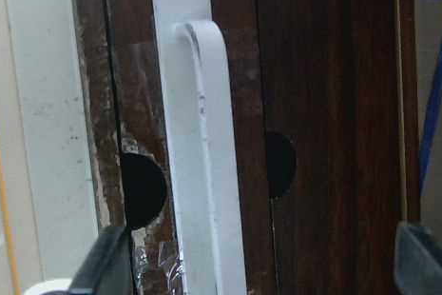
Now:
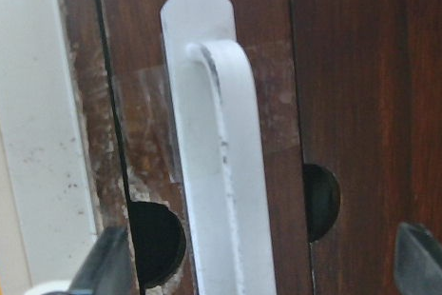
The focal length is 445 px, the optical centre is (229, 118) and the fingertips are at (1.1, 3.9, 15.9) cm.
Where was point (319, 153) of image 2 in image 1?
[279, 123]
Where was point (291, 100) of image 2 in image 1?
[256, 76]
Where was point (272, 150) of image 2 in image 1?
[240, 117]
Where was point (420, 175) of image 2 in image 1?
[363, 147]
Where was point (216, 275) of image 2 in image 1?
[191, 219]
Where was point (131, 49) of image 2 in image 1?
[128, 26]
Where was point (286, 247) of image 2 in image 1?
[251, 201]
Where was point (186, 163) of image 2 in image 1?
[169, 122]
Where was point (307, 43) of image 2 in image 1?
[270, 31]
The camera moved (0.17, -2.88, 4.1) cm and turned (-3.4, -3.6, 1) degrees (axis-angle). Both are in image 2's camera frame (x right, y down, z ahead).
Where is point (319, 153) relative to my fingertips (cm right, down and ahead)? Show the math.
Match in image 1: (279, 123)
Lens distortion: small
Without the rotation = (279, 123) rotated by (3.4, 3.6, -1) degrees = (307, 95)
Shift in y = 95 - 153 = -58 px
Pixels from centre = 95 - 118 = -23 px
Depth = (focal length × move down - pixels from centre × move ahead) / shift = (445 × (-2.88) - (-23) × 4.1) / (-58) = (-1281.6 - (-94.3)) / (-58) = -1187.3 / (-58) = 20.5 cm
Right of the camera = (x - centre x) × depth / focal length = (319 - 229) × 20.5 / 445 = 4.1 cm
Down from the camera = (y - centre y) × depth / focal length = (153 - 118) × 20.5 / 445 = 1.6 cm
Offset = (right, down, depth) - fingertips = (4.1, 1.6, 20.5) - (1.1, 3.9, 15.9) = (3.0, -2.3, 4.6) cm
Would closing now pinch that exact spot? no
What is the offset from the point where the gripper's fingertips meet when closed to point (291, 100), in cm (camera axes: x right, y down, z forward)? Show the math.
Match in image 1: (256, 76)
Lens distortion: small
Without the rotation = (256, 76) rotated by (3.4, 3.6, -1) degrees = (284, 48)
Shift in y = 48 - 100 = -52 px
Pixels from centre = 48 - 118 = -70 px
Depth = (focal length × move down - pixels from centre × move ahead) / shift = (445 × (-2.88) - (-70) × 4.1) / (-52) = (-1281.6 - (-287)) / (-52) = -994.6 / (-52) = 19.1 cm
Right of the camera = (x - centre x) × depth / focal length = (291 - 229) × 19.1 / 445 = 2.7 cm
Down from the camera = (y - centre y) × depth / focal length = (100 - 118) × 19.1 / 445 = -0.8 cm
Offset = (right, down, depth) - fingertips = (2.7, -0.8, 19.1) - (1.1, 3.9, 15.9) = (1.6, -4.7, 3.2) cm
Would closing now pinch that exact spot? no
